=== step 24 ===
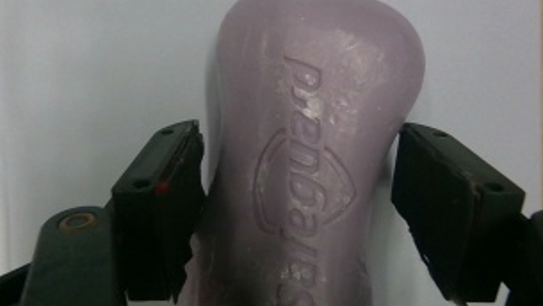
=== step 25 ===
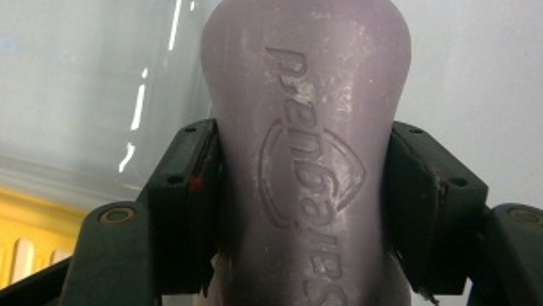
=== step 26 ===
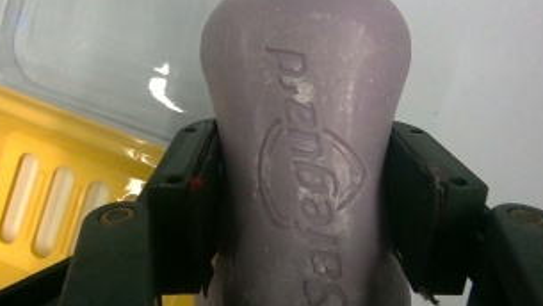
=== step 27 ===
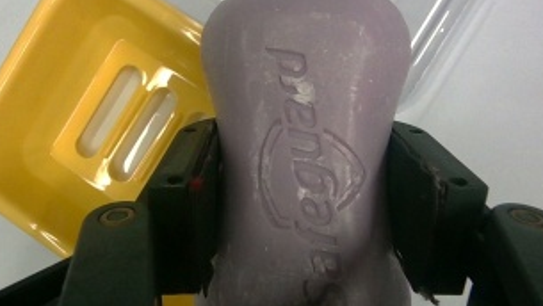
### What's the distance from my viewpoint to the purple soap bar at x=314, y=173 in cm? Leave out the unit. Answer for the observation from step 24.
8.0

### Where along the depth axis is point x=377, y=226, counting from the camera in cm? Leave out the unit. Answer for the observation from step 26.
8.4

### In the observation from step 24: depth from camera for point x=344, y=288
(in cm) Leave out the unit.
8.8

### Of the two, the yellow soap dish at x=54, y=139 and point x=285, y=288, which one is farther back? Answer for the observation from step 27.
yellow soap dish at x=54, y=139

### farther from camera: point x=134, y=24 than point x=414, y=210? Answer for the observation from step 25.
Yes.

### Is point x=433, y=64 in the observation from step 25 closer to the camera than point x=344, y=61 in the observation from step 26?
No.

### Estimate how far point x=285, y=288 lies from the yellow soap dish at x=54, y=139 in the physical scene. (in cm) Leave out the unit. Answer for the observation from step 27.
12.2

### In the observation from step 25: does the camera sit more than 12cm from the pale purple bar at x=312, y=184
No.

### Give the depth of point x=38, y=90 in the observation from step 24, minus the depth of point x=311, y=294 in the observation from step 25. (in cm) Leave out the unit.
3.8

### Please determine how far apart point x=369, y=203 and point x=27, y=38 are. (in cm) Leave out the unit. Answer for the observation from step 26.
17.3

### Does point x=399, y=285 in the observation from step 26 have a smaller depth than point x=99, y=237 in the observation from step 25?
No.

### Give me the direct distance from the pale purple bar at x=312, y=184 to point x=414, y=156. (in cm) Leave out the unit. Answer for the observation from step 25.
2.2

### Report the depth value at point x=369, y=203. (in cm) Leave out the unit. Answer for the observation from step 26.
8.3

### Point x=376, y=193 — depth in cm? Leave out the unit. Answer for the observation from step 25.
8.5

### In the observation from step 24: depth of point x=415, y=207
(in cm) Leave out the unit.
8.7

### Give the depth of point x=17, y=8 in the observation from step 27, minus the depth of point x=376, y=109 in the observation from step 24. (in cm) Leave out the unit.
8.7

